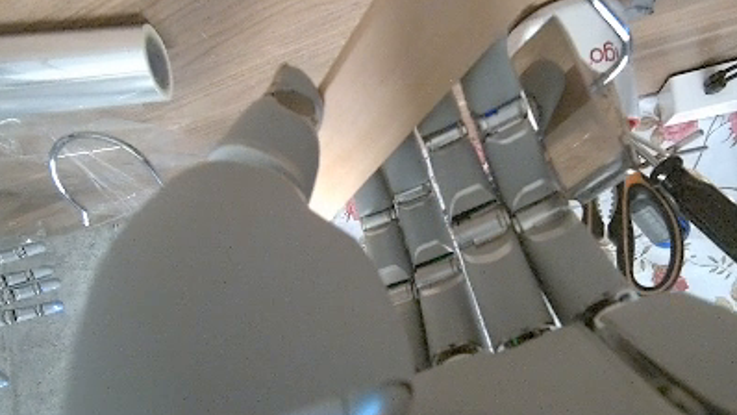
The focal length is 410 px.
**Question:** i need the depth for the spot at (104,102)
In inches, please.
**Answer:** Looks like 11.6 in.

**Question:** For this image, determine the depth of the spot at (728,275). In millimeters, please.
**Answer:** Its depth is about 500 mm.

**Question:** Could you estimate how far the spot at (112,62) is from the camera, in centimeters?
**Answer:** Roughly 27.6 cm.

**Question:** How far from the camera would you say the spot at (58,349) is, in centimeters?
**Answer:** I'd say 103.9 cm.

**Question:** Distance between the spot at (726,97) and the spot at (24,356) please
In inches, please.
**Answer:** It comes to 54.7 in.

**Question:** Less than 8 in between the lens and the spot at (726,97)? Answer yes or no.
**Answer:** no

